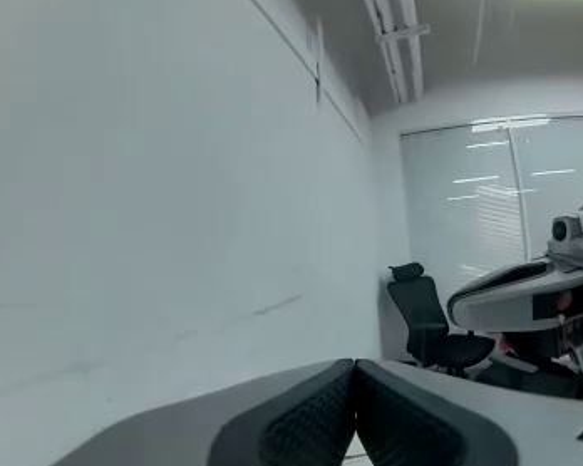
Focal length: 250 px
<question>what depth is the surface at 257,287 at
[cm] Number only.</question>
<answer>69.3</answer>
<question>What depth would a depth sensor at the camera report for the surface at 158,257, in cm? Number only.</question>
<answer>45.6</answer>
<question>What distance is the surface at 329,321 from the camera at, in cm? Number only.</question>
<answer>106.5</answer>
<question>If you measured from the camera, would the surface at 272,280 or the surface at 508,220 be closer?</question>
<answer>surface at 272,280</answer>
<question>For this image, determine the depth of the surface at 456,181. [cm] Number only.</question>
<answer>191.8</answer>
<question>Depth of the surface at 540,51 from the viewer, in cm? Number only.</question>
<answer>139.1</answer>
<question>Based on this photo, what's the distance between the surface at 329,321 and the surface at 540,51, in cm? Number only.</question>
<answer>315.4</answer>
